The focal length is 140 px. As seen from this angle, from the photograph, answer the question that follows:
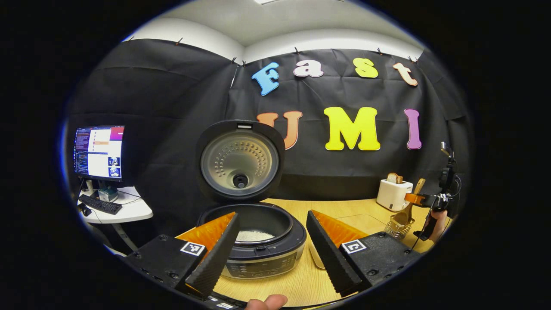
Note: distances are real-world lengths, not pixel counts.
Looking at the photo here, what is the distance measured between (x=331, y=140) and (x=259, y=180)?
0.543 m

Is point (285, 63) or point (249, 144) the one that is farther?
point (285, 63)

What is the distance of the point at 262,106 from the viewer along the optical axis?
3.042ft

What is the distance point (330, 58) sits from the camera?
27.88 inches

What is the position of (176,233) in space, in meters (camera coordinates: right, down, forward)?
(-0.724, 0.652, 0.678)

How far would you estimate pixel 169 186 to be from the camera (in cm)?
70.6

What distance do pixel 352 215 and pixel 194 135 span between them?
1.077m

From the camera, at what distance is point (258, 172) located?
366mm

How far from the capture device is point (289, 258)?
0.581 feet

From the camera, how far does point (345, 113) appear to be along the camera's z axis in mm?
683

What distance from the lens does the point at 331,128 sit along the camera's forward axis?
0.725 metres

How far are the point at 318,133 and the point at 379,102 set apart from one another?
47.3 cm

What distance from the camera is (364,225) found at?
394 mm

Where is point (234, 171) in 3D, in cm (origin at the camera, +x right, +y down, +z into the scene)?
(-10.2, 4.5, 34.9)

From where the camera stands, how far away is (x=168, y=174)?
70.2 cm

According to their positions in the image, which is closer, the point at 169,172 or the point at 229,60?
the point at 169,172

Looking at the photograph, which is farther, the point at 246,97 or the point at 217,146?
the point at 246,97

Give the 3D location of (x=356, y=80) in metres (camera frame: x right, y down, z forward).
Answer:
(0.534, -0.561, 0.641)

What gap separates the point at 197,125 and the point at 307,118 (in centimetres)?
74.1

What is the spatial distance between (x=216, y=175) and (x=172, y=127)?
27.10 inches

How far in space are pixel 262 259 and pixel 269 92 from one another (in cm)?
103.8

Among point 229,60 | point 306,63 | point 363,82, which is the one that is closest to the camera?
point 363,82

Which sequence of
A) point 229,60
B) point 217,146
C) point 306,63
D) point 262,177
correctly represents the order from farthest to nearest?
1. point 229,60
2. point 306,63
3. point 262,177
4. point 217,146
